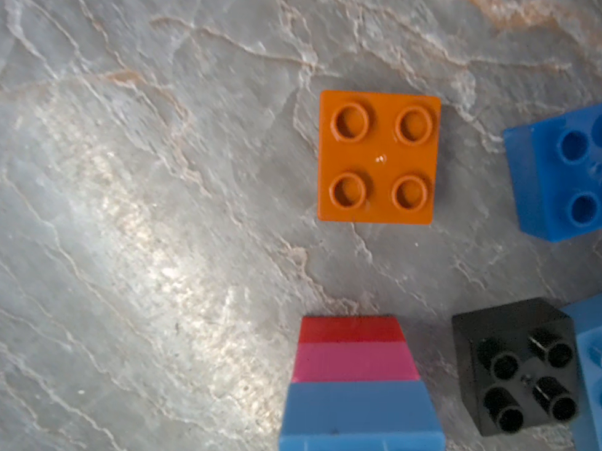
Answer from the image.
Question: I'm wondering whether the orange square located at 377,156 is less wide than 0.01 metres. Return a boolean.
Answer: false

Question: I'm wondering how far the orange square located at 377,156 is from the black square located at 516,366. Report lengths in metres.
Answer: around 0.07 metres

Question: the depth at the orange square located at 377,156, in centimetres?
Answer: around 11 centimetres

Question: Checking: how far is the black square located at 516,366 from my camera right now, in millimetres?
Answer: around 119 millimetres

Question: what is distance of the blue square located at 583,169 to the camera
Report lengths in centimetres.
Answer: around 11 centimetres

